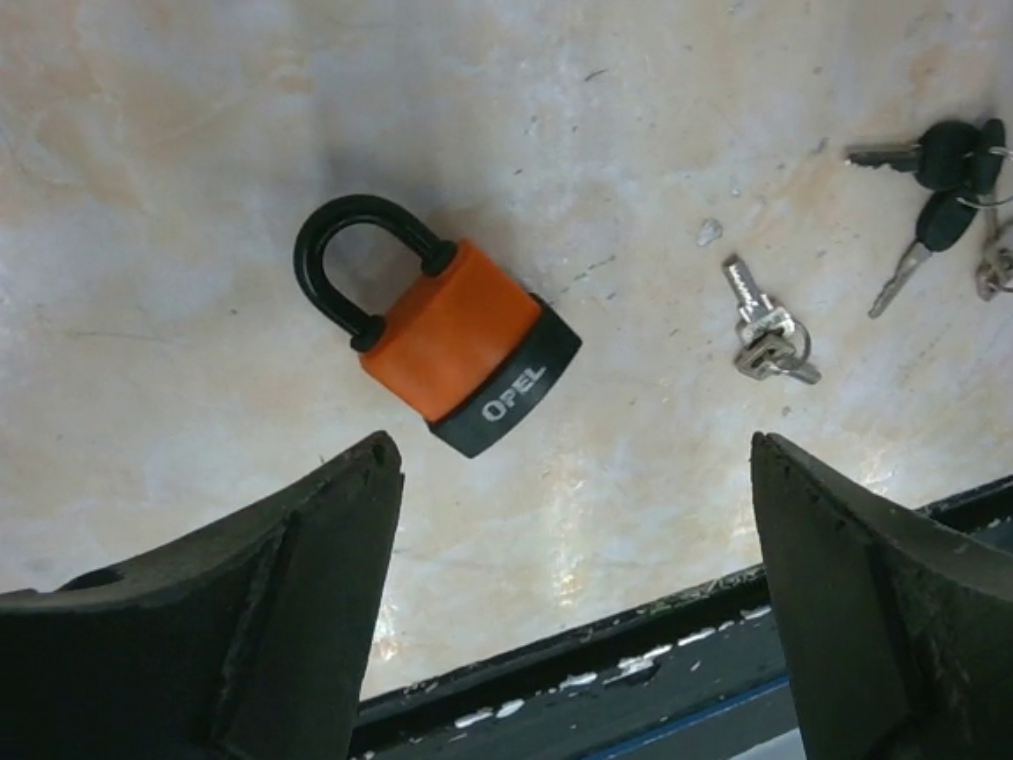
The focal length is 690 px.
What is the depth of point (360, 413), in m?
0.194
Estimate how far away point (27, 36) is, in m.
0.127
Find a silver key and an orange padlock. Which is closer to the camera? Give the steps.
Silver key: at (918, 253), depth: about 24.8 cm
Orange padlock: at (471, 350), depth: about 17.2 cm
Comparison: 17.2 < 24.8
Answer: orange padlock
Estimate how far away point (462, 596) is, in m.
0.247
